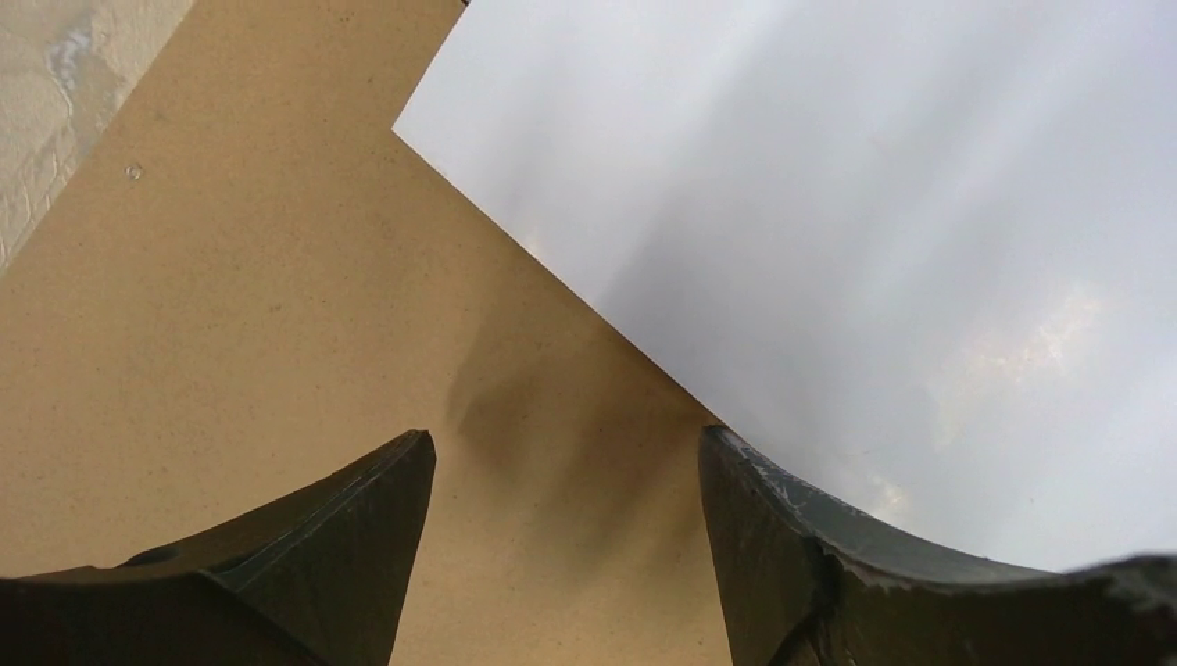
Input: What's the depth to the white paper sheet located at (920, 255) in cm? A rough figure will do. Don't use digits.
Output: Fourteen centimetres
